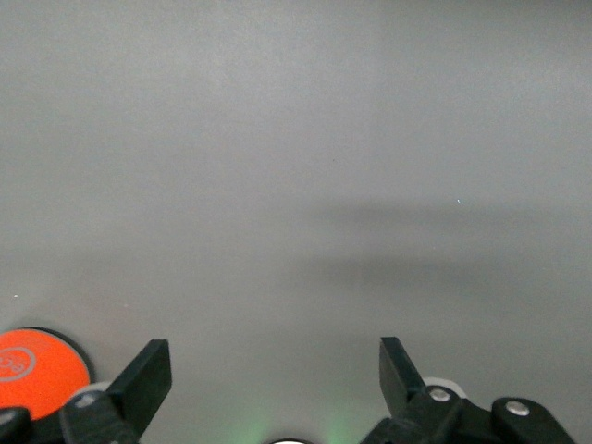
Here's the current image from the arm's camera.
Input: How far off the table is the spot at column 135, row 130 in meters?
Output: 0.000 metres
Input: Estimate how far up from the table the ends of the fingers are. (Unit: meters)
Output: 0.371 metres
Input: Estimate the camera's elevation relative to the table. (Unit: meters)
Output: 0.512 metres
